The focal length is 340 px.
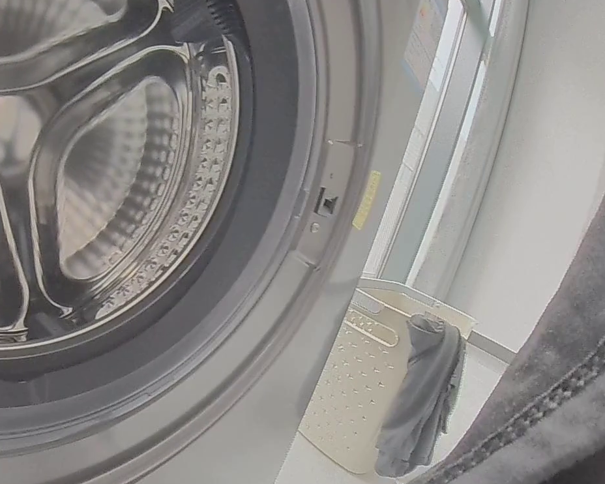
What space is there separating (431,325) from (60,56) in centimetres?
61.9

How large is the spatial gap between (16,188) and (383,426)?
2.137 feet

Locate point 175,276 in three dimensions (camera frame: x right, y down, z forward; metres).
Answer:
(-0.103, 0.026, 0.263)

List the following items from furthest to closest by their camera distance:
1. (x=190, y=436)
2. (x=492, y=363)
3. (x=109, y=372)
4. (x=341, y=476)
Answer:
(x=492, y=363) → (x=341, y=476) → (x=190, y=436) → (x=109, y=372)

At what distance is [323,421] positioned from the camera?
62.9 cm

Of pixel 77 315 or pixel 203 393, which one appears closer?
pixel 203 393

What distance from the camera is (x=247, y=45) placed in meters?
0.23

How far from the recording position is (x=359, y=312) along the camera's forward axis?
60.2 cm

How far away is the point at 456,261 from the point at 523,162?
78.8 cm

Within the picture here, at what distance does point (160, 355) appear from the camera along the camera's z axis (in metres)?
0.20

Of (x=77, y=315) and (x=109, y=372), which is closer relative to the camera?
(x=109, y=372)

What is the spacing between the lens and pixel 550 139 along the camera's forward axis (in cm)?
193.8

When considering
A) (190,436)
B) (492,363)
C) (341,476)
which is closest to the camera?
(190,436)

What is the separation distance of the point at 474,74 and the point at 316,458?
86.42 inches

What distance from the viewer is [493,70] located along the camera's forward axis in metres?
1.92

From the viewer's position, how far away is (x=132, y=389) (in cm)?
17.9

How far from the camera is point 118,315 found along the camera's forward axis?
0.24 meters

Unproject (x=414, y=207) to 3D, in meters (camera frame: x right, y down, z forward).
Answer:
(0.642, -0.213, 1.953)

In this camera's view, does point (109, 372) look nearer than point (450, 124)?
Yes

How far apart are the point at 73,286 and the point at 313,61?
0.41m

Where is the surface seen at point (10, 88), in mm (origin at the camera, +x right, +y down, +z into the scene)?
(-292, -181, 274)

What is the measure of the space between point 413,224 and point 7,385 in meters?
2.01

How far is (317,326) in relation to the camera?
320 mm
